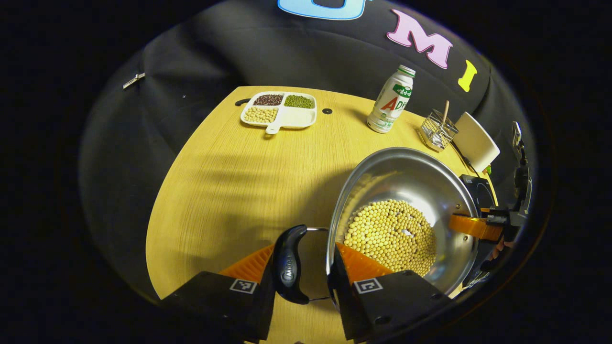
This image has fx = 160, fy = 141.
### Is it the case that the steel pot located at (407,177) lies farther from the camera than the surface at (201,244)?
yes

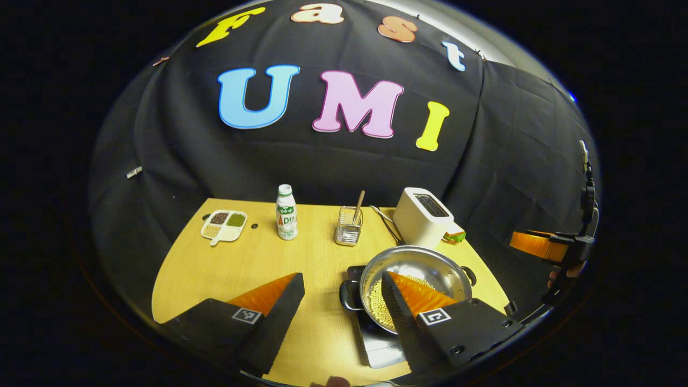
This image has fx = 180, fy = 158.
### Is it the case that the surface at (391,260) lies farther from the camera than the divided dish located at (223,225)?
no

